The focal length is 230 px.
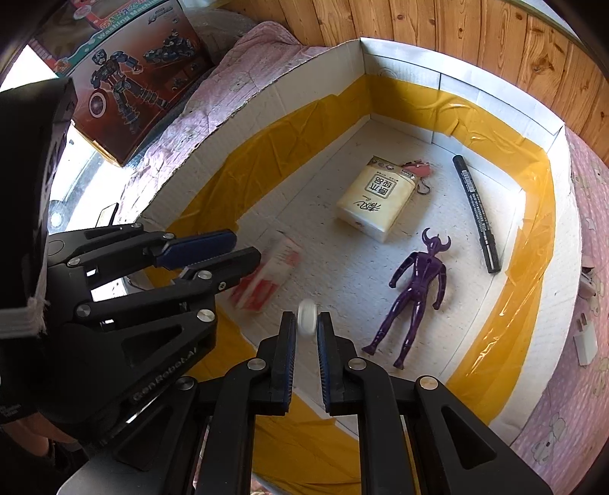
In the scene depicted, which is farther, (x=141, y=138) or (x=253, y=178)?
(x=141, y=138)

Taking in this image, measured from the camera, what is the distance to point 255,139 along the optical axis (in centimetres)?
16.7

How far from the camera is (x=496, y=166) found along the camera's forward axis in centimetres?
17.7

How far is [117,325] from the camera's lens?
6.7cm

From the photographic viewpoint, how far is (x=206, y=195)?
166 mm

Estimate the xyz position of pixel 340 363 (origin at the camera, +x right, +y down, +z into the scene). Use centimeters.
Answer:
(1.4, 3.9, 8.1)

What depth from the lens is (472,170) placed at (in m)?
0.202

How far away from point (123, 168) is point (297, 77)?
545 millimetres

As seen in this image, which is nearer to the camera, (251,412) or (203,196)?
(251,412)

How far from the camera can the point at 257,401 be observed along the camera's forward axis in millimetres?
65

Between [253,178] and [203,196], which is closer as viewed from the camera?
[203,196]

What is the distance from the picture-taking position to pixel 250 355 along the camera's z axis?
7.07 inches

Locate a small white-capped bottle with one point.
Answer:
(306, 321)

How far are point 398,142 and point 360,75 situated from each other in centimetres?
9.3

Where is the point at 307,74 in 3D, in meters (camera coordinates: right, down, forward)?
(0.003, -0.157, 0.155)

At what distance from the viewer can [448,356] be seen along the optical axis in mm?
154

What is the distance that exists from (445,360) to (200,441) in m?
0.182

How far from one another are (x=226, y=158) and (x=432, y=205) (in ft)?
0.630
